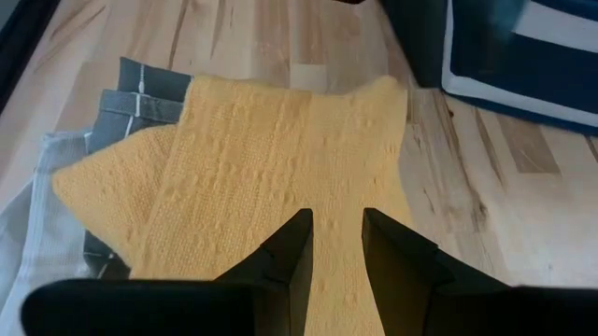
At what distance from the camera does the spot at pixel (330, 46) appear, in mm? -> 354 millimetres
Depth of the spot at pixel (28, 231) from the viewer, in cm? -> 24.0 centimetres
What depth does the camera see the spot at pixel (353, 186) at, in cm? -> 16.9 centimetres
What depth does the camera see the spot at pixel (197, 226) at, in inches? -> 6.5 inches
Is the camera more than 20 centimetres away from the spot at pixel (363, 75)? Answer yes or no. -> yes
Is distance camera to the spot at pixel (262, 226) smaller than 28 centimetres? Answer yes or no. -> yes
